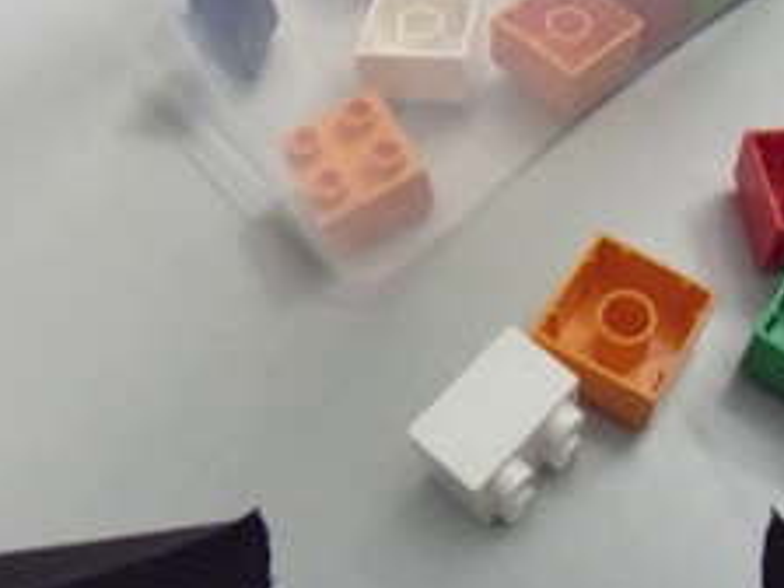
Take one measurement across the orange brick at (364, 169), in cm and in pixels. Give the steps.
Actual size ≈ 2.7 cm
Endpoints: (301, 201), (411, 147)
Apparent size = √((411 − 301)² + (201 − 147)²) = 123 px
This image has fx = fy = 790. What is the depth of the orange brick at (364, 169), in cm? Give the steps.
Depth = focal length × actual size / apparent size = 790 × 2.7 / 123 = 17.3 cm
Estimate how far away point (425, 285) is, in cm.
20.6
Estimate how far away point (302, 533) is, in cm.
17.9
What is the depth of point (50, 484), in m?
0.186
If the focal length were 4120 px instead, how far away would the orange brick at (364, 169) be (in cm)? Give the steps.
Depth = focal length × actual size / apparent size = 4120 × 2.7 / 123 = 90.4 cm
